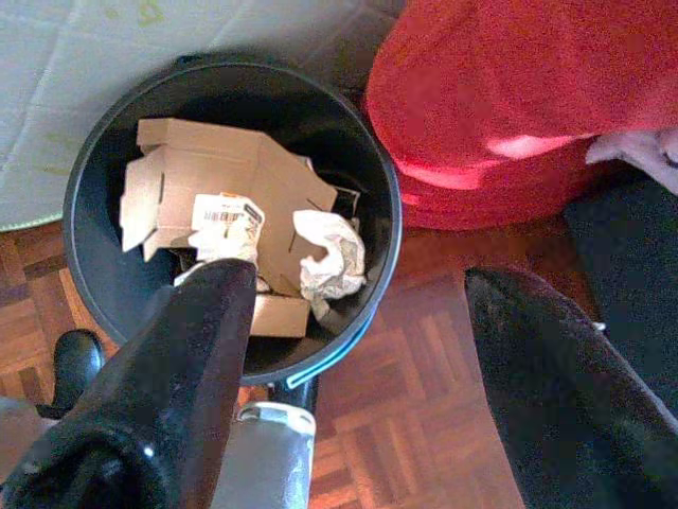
**Question:** The flattened cardboard box at pixel (202, 170) vs the spot at (168, 25): how much deeper into the scene is the first, in cm?
**Answer:** 13

**Question:** From the camera, how far is the spot at (434, 142), in cm?
**Answer:** 33

**Question:** Depth to the black round bin at pixel (386, 202), please. [cm]
**Answer:** 40

